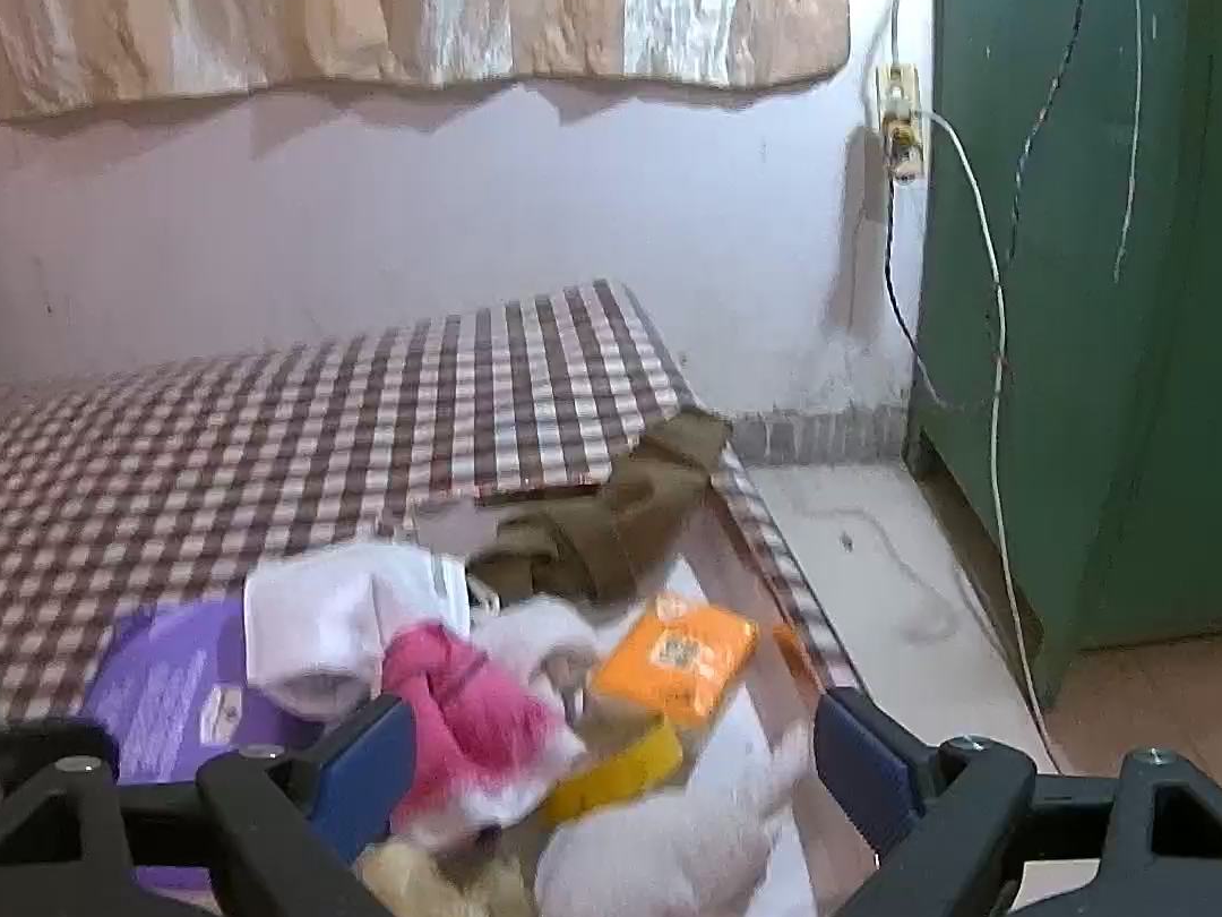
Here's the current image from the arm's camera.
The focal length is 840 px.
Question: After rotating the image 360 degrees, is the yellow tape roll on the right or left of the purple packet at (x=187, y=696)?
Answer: right

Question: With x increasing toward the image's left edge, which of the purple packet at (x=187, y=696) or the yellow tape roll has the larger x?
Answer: the purple packet

